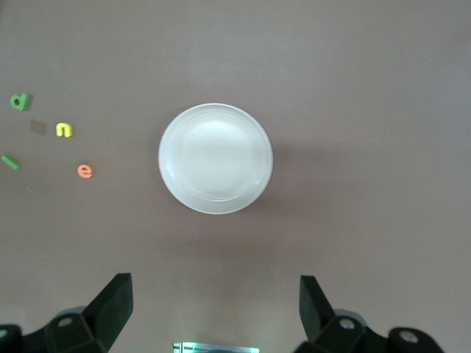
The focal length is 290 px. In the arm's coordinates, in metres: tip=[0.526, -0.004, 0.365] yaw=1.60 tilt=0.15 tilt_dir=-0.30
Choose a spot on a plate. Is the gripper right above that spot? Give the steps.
Plate: pixel (215, 148)
Spot straight below the gripper: (238, 160)
Error right in the picture ≈ -0.042 m
Error up in the picture ≈ 0.021 m
Picture right, in the arm's axes = (cos(yaw), sin(yaw)) = (cos(1.60), sin(1.60)) = (-0.029, 1.000)
Picture up, in the arm's axes = (-sin(yaw), cos(yaw)) = (-1.000, -0.029)
Move = error right · picture right + error up · picture up = -0.042 · (-0.029, 1.000) + 0.021 · (-1.000, -0.029) = (-0.020, -0.043) m
New position = tip + move = (0.526, -0.004) + (-0.020, -0.043) = (0.506, -0.047) m
Distance to move = √((-0.020)² + (-0.043)²) = 0.047 m
Lined up (within 0.02 m)? 0.047 ≥ 0.02, so no
